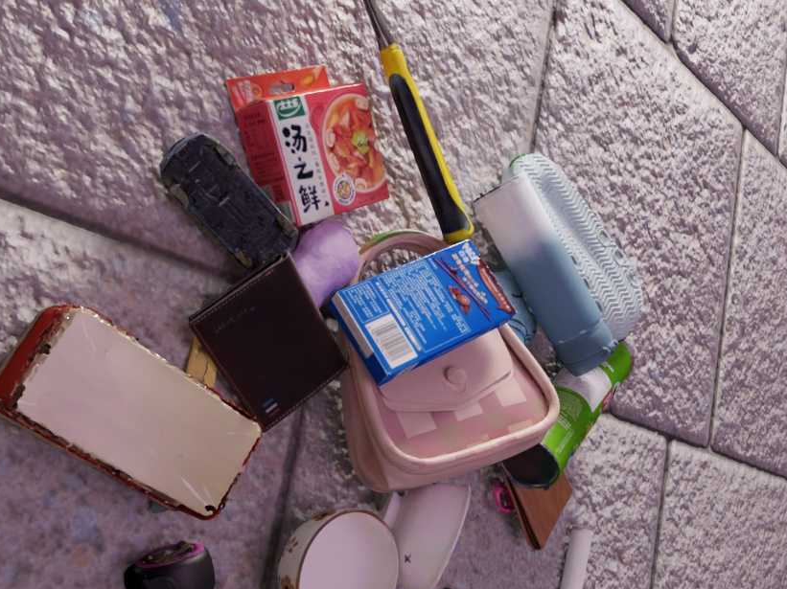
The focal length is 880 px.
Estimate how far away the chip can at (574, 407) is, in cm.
97.3
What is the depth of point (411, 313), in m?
0.76
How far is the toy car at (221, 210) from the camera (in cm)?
68.3
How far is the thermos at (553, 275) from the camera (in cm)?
92.5
